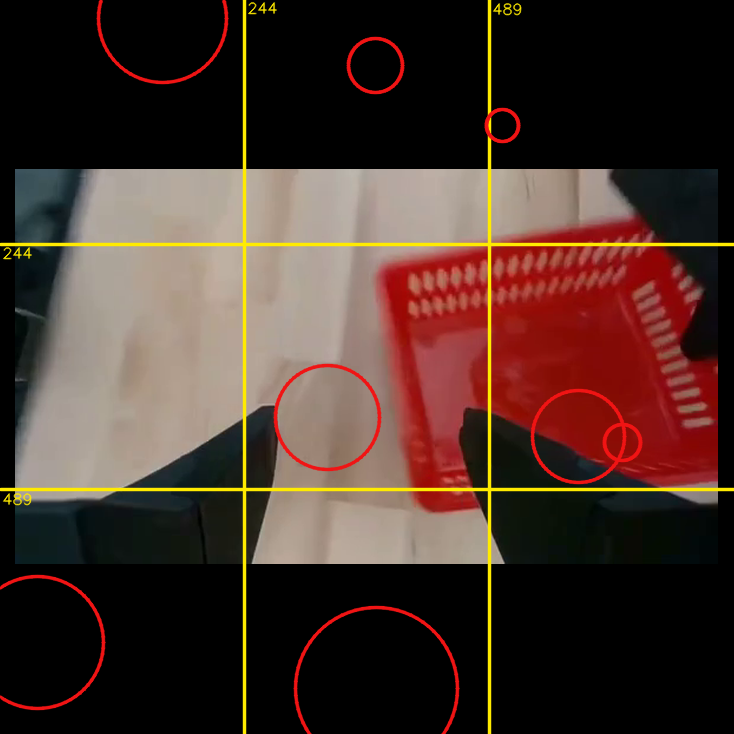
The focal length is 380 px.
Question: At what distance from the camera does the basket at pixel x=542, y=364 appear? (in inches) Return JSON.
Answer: {"answer_in": 8.8}

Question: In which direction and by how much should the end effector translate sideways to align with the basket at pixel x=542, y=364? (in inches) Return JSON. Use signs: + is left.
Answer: {"left_in": -4.3}

